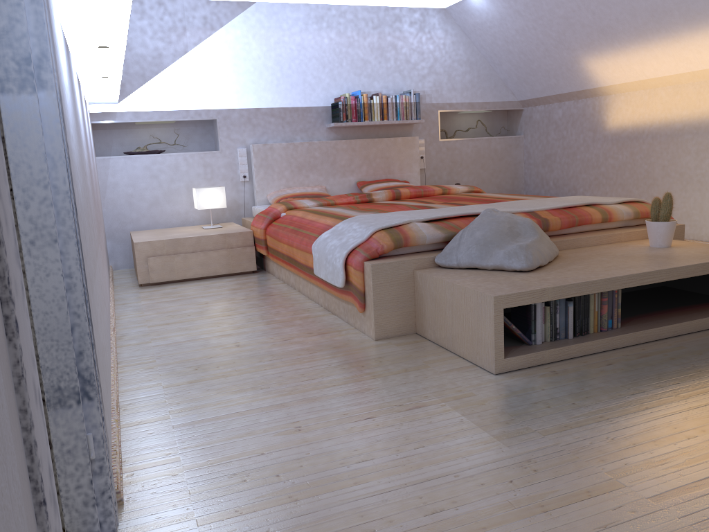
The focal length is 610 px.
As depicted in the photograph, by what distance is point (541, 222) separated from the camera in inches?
125

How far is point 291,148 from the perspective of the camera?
18.1 ft

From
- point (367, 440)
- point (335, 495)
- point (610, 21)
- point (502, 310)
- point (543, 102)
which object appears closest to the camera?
point (335, 495)

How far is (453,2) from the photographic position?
5.83 m

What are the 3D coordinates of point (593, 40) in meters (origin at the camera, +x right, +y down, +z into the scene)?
(1.93, -1.82, 4.96)

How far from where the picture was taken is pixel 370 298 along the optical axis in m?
2.81

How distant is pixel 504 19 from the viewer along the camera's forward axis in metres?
5.51

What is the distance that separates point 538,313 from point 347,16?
414cm

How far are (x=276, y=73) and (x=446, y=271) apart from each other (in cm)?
341

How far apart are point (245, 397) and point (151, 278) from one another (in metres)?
2.47

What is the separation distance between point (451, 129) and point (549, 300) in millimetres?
4488

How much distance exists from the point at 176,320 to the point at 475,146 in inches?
157

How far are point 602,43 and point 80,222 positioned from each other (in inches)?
180

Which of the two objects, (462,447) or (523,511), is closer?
(523,511)

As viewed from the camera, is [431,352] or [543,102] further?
[543,102]

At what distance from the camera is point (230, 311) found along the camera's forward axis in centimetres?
355

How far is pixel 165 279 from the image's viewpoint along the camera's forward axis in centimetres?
446

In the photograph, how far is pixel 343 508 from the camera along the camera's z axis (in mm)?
1495

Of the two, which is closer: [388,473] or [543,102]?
[388,473]

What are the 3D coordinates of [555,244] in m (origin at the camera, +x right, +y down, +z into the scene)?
(1.03, -0.11, 3.13)

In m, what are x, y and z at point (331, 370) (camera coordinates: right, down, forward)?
(-0.09, 0.42, 2.46)

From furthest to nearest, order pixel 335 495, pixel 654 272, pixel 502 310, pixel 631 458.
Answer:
pixel 654 272
pixel 502 310
pixel 631 458
pixel 335 495

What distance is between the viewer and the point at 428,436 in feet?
6.05
